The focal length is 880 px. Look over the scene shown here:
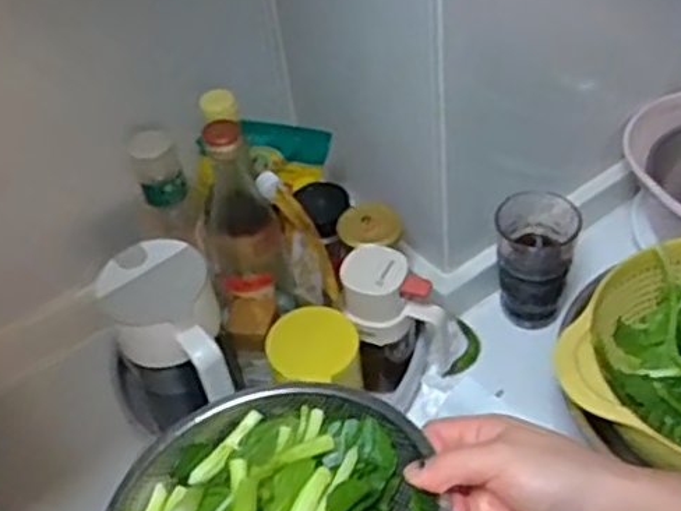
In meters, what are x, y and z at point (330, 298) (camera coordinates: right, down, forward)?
(-0.009, 0.035, 0.723)

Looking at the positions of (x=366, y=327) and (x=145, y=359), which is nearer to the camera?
(x=145, y=359)

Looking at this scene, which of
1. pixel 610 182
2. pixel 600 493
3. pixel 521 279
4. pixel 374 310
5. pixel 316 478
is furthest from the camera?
pixel 610 182

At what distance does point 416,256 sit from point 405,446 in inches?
14.53

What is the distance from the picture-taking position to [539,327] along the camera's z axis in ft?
2.704

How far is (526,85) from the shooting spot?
976mm

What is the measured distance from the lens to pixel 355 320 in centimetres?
72.4

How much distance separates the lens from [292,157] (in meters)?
0.814

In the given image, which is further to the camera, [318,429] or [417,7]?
[417,7]

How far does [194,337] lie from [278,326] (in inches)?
3.72

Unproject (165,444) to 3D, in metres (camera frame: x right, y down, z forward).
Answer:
(-0.104, 0.112, 0.522)

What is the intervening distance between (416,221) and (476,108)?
0.598ft

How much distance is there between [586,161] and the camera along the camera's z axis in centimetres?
102.5

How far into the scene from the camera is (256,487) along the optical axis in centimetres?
46.1

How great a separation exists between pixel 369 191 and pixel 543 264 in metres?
0.208

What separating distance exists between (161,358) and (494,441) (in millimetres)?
285

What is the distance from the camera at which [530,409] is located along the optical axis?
77.1cm

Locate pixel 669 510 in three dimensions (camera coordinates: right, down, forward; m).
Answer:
(0.158, 0.123, 0.419)

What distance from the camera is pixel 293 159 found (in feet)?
2.677

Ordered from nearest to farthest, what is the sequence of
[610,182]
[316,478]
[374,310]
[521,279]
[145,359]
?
[316,478] < [145,359] < [374,310] < [521,279] < [610,182]

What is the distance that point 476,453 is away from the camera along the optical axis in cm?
45.1

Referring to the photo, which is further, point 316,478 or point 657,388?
point 657,388

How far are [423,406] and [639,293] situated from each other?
0.217 m
